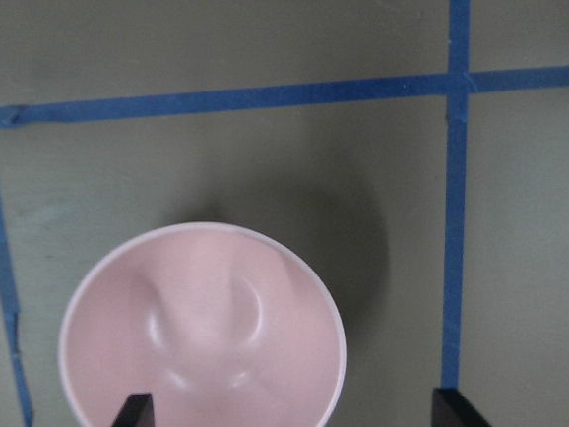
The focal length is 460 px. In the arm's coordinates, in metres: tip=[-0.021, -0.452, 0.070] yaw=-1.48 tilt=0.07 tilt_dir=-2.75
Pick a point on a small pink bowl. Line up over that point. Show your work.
Small pink bowl: at (202, 315)
Spot straight below the gripper: (278, 330)
Error right in the picture ≈ -0.039 m
Error up in the picture ≈ 0.007 m
Picture right, in the arm's axes = (cos(yaw), sin(yaw)) = (cos(-1.48), sin(-1.48)) = (0.091, -0.996)
Picture up, in the arm's axes = (-sin(yaw), cos(yaw)) = (0.996, 0.091)
Move = error right × picture right + error up × picture up = -0.039 × (0.091, -0.996) + 0.007 × (0.996, 0.091) = (0.003, 0.039) m
Target = tip + move = (-0.021, -0.452) + (0.003, 0.039) = (-0.018, -0.413) m
Distance to move = √(0.003² + 0.039²) = 0.039 m
Lined up before moving (within 0.02 m)? 0.039 ≥ 0.02, so no
